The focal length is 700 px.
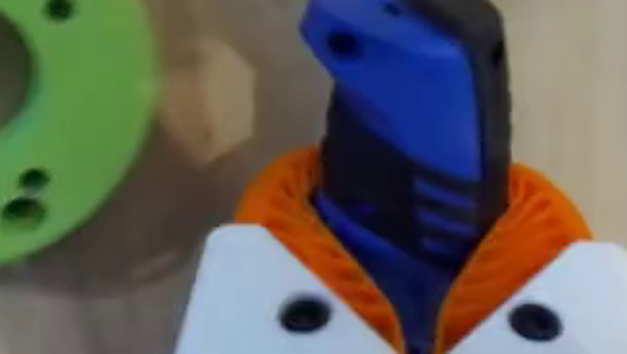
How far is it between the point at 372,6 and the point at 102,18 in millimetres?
70

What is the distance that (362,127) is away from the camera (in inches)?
6.71

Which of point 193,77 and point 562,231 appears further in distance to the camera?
point 193,77

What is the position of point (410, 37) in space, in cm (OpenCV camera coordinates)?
(2.2, -3.2, 15.8)

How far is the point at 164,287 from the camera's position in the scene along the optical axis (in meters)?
0.253

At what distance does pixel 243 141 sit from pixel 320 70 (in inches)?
1.45

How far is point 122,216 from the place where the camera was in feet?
0.769

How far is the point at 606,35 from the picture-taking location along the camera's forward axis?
315 millimetres

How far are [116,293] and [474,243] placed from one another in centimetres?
13.0

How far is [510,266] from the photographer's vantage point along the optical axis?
0.155 m

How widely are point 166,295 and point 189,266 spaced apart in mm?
12

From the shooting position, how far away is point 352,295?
152 millimetres

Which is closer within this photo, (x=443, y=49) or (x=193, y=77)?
(x=443, y=49)

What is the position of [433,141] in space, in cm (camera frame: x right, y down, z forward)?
(2.9, -0.8, 16.5)

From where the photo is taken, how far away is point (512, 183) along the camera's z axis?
0.567 ft

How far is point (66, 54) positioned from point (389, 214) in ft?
0.299

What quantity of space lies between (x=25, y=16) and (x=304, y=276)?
94mm

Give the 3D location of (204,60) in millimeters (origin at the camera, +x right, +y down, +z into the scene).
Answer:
(-34, -37, 228)

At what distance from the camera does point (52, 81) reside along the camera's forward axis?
0.186 m

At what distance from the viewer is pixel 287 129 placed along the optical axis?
0.826ft
